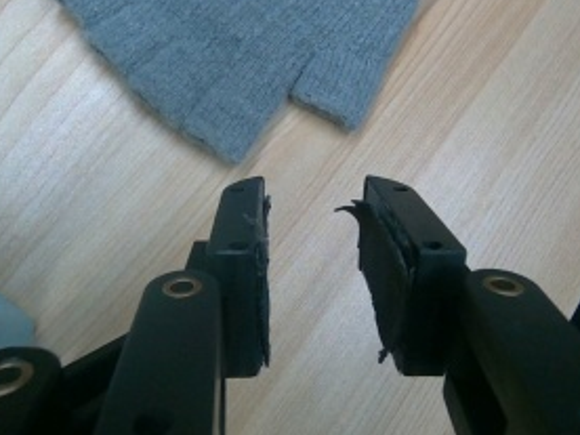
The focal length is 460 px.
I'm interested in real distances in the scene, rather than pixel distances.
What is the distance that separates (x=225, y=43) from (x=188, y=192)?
0.060 m

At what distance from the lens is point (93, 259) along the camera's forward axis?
15.2 centimetres

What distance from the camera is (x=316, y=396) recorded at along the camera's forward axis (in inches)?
6.20

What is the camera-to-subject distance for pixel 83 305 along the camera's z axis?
149 mm

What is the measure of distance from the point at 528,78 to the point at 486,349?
0.172 metres

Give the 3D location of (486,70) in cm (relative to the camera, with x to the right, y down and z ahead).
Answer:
(8.4, -6.3, 19.6)

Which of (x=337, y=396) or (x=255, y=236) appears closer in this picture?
(x=255, y=236)

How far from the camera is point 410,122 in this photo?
0.184 metres

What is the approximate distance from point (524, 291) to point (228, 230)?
0.052 meters

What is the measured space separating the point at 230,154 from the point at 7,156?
75 millimetres

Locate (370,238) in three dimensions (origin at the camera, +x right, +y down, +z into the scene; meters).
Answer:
(0.017, 0.005, 0.098)

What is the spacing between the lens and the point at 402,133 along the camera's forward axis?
7.19 inches

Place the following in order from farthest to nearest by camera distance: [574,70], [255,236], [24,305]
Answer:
[574,70] → [24,305] → [255,236]

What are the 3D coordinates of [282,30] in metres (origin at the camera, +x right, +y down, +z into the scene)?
(-0.003, -0.074, 0.180)

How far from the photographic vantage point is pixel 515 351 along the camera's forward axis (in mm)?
60

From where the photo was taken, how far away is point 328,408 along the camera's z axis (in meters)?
0.158

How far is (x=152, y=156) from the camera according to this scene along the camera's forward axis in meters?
0.163

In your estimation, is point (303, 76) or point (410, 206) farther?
point (303, 76)

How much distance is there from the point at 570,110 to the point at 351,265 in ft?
0.403

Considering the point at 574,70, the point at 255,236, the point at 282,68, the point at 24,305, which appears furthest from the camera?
the point at 574,70

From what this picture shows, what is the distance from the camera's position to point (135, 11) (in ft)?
0.552

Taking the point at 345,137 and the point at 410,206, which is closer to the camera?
the point at 410,206

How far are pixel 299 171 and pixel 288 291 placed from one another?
0.146ft
